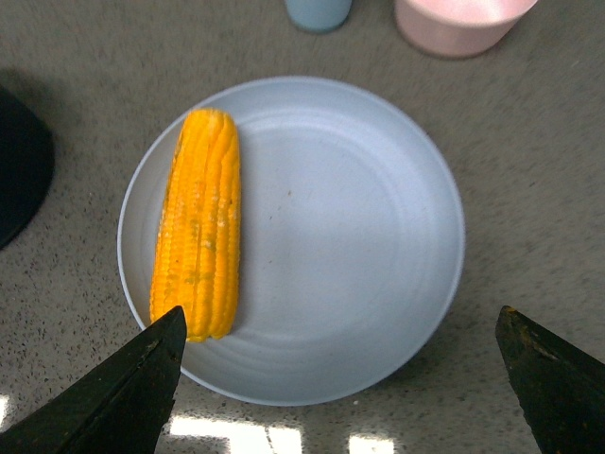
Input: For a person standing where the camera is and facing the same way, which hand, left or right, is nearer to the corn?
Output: left
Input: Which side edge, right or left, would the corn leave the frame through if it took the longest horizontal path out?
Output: right
